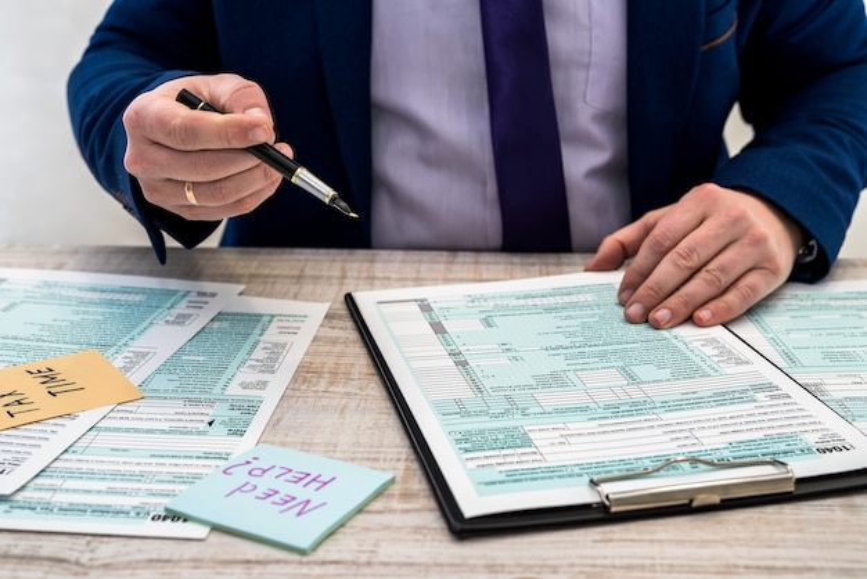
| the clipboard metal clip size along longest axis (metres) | 0.089 |
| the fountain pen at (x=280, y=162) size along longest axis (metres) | 0.122 |
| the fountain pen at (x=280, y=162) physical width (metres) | 0.010 |
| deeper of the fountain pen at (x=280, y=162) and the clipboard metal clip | fountain pen |
